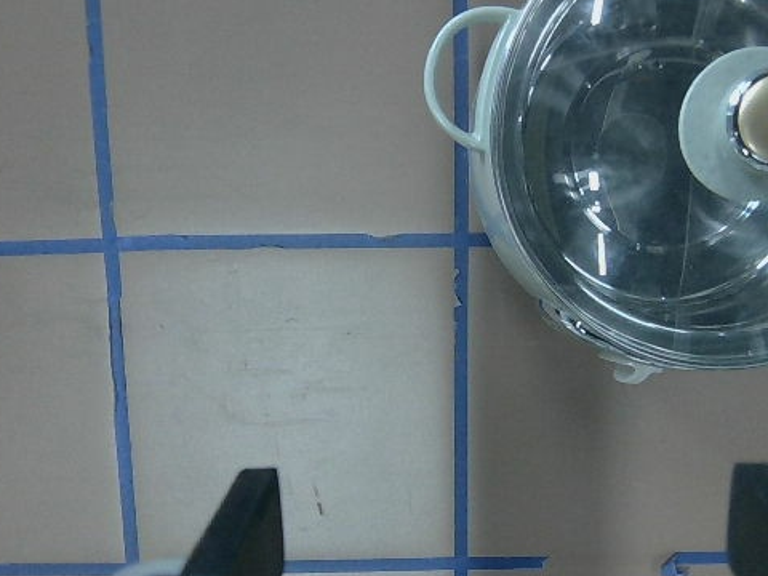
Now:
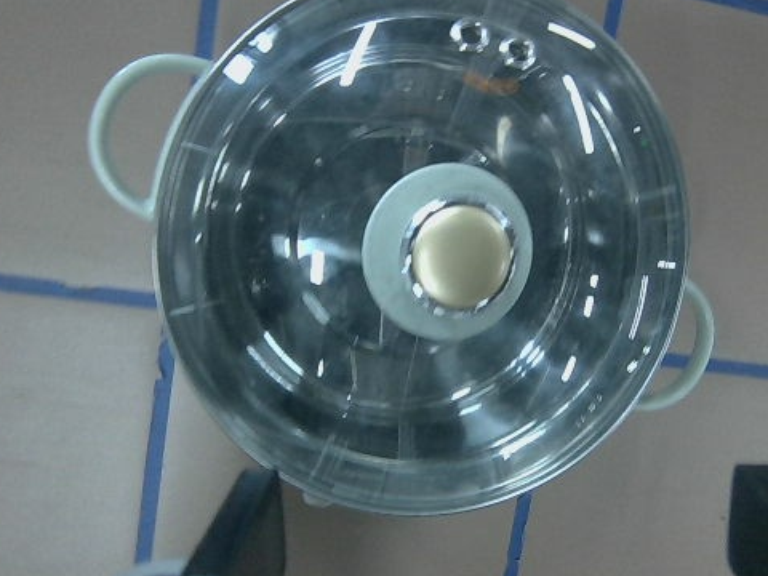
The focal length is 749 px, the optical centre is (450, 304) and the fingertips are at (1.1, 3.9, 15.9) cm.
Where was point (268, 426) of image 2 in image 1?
[602, 309]
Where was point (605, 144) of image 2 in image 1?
out of view
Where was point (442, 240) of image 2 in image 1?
out of view
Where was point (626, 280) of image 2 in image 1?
out of view
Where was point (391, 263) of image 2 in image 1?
[708, 139]
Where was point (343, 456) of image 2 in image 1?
[665, 330]
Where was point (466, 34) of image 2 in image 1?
out of view
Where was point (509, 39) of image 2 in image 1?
out of view
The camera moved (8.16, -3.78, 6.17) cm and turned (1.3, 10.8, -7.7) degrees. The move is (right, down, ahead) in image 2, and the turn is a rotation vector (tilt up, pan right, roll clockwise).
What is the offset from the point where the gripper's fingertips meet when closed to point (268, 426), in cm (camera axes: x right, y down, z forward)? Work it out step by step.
In image 1: (602, 309)
Lens distortion: small
With the camera's turn undone = (602, 309) rotated by (-1.3, -10.8, 7.7) degrees = (456, 336)
Parallax in x = 456 - 268 = 188 px
Pixels from centre = 456 - 450 = 6 px
Depth = (focal length · move right - pixels from centre · move ahead) / parallax = (749 · 8.16 - 6 · 6.17) / 188 = (6111.84 - 37.02) / 188 = 6074.82 / 188 = 32.3 cm
Right of the camera = (x - centre x) · depth / focal length = (268 - 450) · 32.3 / 749 = -7.8 cm
Down from the camera = (y - centre y) · depth / focal length = (426 - 304) · 32.3 / 749 = 5.3 cm
Offset = (right, down, depth) - fingertips = (-7.8, 5.3, 32.3) - (1.1, 3.9, 15.9) = (-8.9, 1.4, 16.4) cm
Between the fingers? no
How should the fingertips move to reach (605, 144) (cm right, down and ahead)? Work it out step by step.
In image 1: out of view, so can't triangulate
Depth by eye ≈ 34.8 cm
Right of the camera = (x - centre x) · depth / focal length = (605 - 450) · 34.8 / 749 = 7.2 cm
Down from the camera = (y - centre y) · depth / focal length = (144 - 304) · 34.8 / 749 = -7.4 cm
Offset = (right, down, depth) - fingertips = (7.2, -7.4, 34.8) - (1.1, 3.9, 15.9) = (6.1, -11.3, 18.9) cm
Between the fingers? no
